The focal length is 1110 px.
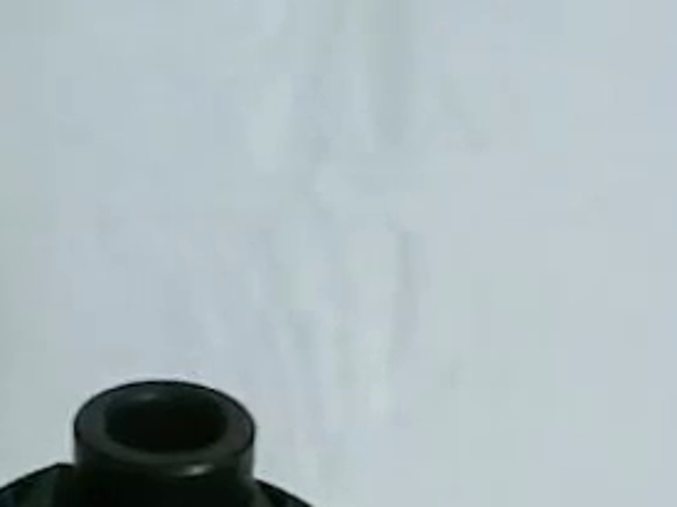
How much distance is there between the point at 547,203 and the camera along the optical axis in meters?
0.21

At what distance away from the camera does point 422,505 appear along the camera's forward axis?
0.20 m

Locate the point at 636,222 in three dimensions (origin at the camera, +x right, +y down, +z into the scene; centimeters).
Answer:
(5.4, -0.5, 21.4)

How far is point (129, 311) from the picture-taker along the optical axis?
19.6 cm

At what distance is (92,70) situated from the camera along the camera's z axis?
0.646 feet

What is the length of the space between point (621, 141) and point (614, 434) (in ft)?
0.18

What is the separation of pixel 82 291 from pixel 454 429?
72 millimetres

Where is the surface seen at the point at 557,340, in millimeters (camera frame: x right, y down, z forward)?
(40, 16, 210)

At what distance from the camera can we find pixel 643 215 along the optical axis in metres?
0.21

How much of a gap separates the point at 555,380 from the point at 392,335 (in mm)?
31

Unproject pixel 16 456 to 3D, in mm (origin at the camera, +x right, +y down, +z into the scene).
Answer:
(-57, 36, 190)

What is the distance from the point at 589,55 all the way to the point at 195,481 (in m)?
0.13

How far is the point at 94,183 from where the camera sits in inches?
7.71

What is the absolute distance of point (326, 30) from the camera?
20.5 cm

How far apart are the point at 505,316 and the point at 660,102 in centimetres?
4.8

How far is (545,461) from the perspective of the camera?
20.8 centimetres

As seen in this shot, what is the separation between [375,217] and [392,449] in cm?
4.2

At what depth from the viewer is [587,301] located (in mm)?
211
